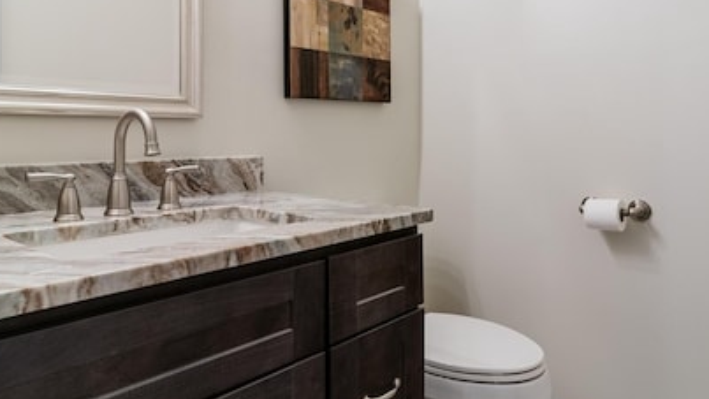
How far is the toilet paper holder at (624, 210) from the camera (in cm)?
161.4
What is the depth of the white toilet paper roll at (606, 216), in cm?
160.9
